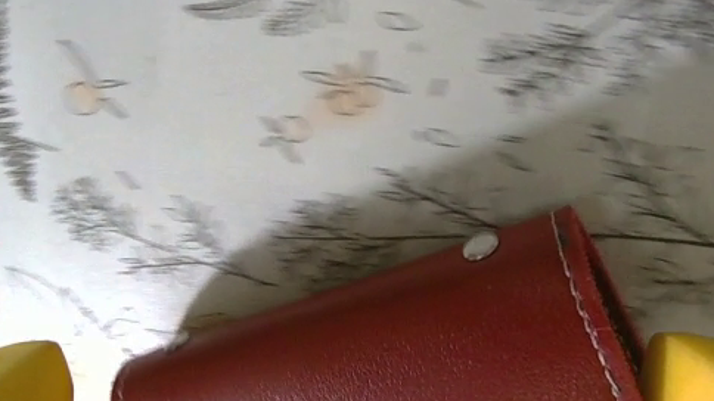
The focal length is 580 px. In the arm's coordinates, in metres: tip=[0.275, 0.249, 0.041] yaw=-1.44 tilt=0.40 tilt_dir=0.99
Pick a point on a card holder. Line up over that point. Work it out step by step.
Card holder: at (390, 384)
Spot straight below the gripper: (366, 348)
Gap right in the picture ≈ 0.004 m
Gap up in the picture ≈ -0.006 m
Picture right, in the arm's axes = (cos(yaw), sin(yaw)) = (cos(-1.44), sin(-1.44)) = (0.130, -0.991)
Picture up, in the arm's axes = (-sin(yaw), cos(yaw)) = (0.991, 0.130)
Move = gap right × picture right + gap up × picture up = 0.004 × (0.130, -0.991) + (-0.006) × (0.991, 0.130) = (-0.005, -0.005) m
Goal = tip + move = (0.275, 0.249) + (-0.005, -0.005) = (0.270, 0.244) m
Length of the move = √((-0.005)² + (-0.005)²) = 0.007 m
Already lined up (within 0.02 m)? 0.007 < 0.02, so yes
